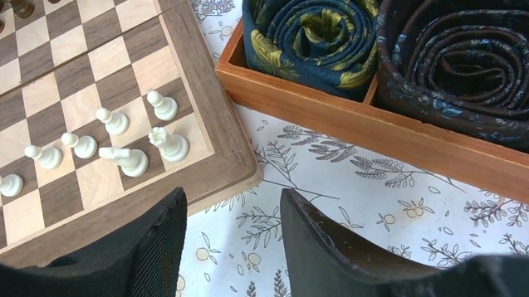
Query: The white pawn seen at 165,105 sits on which side of the fingers, left or right?
Result: left
Query: Tell me how far the end effector's fingertips are from the board seen at 79,199.
Result: 13.6 cm
Query: Along the gripper's pointing direction, how far is the fingertip plane from the white pawn seen at 165,105?
Result: 9.1 cm
